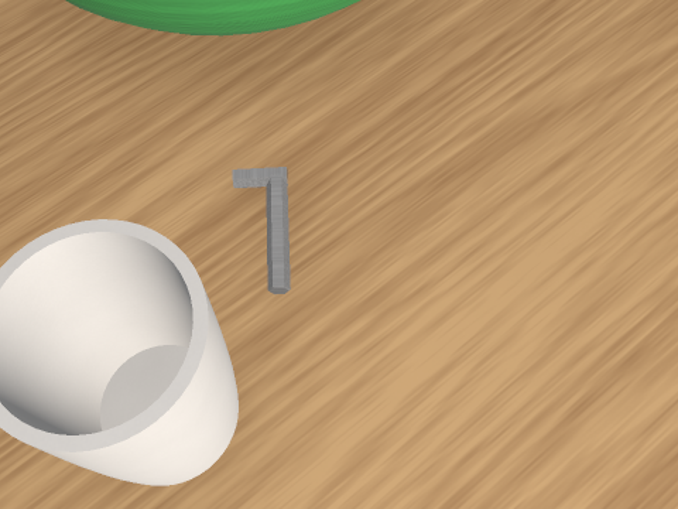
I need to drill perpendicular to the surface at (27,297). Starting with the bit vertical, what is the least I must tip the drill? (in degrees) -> 90
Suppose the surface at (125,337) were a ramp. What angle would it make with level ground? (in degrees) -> 86
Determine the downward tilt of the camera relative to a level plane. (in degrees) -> 65
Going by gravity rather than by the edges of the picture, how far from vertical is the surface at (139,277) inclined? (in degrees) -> 1
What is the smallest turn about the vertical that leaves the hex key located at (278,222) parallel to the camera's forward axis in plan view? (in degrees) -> 5
